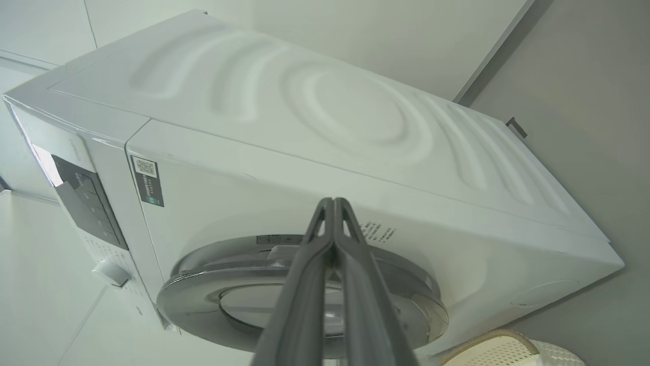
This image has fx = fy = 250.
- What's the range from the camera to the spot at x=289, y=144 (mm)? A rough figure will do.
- 229 millimetres.
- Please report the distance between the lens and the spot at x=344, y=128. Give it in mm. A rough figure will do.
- 276 millimetres.
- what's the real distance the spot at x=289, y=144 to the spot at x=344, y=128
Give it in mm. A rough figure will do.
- 76 millimetres.
